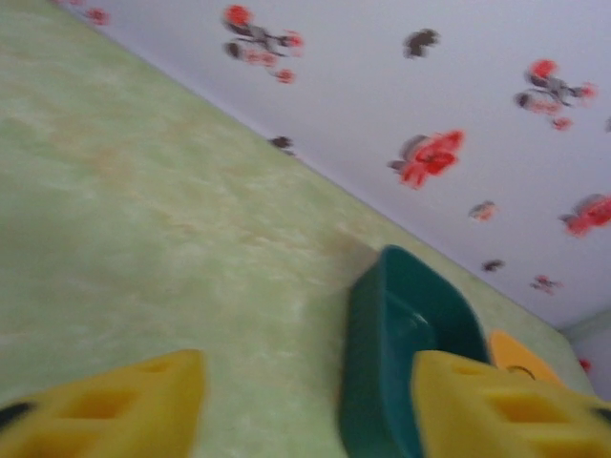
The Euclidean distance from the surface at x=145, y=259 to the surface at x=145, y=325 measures six centimetres.
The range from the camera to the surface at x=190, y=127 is forty-four centimetres.
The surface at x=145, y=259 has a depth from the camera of thirty centimetres.
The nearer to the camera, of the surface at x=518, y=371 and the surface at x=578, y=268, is the surface at x=518, y=371.
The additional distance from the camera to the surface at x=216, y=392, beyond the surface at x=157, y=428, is twenty centimetres.
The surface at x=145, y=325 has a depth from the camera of twenty-seven centimetres.
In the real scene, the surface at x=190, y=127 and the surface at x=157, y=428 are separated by forty-two centimetres, point to point.
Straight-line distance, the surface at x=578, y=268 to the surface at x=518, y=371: thirty-seven centimetres.
